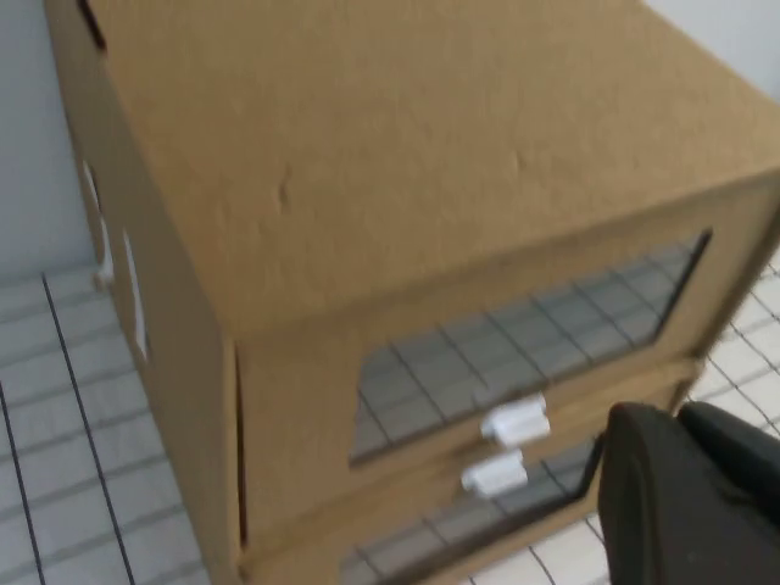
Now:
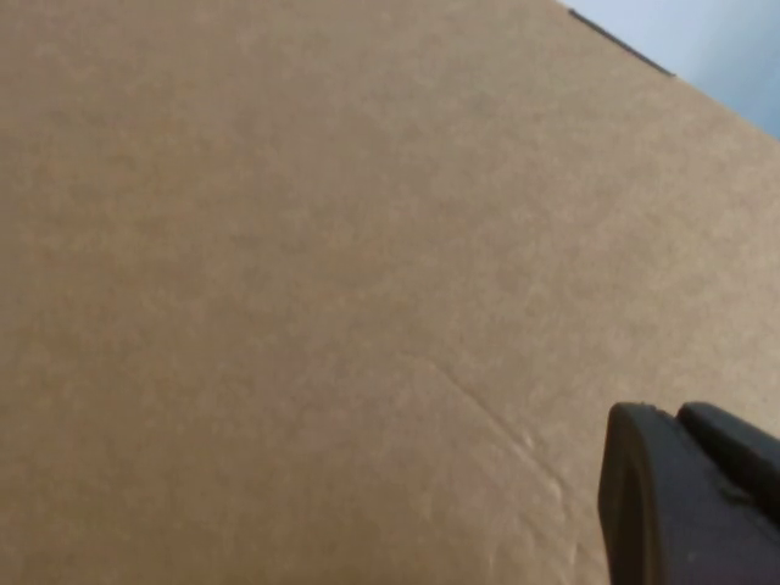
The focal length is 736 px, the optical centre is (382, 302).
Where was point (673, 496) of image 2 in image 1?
on the gripper
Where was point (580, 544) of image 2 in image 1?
[471, 191]
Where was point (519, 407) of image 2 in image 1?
[462, 146]
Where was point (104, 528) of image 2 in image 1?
[255, 144]
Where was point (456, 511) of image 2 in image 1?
[414, 170]
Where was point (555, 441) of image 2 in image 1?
[475, 160]
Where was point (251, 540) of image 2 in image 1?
[316, 159]
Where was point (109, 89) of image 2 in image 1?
out of view
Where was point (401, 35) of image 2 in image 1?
out of view
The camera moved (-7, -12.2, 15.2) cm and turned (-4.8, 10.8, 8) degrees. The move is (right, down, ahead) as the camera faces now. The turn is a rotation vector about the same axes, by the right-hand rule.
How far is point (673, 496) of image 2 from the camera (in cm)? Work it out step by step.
In image 1: it moves with the camera, so can't triangulate
Depth ≈ 8.6 cm
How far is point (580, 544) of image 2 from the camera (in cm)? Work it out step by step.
In image 1: (471, 191)
Lens distortion: small
Corrected for the turn = (471, 191) rotated by (4.8, -10.8, -8) degrees = (312, 126)
Parallax in y = 126 - 544 = -418 px
Pixels from centre = 126 - 302 = -176 px
Depth = (focal length * move down - pixels from centre * move ahead) / parallax = (736 * (-12.2) - (-176) * 15.2) / (-418) = (-8979.2 - (-2675.2)) / (-418) = -6304 / (-418) = 15.1 cm
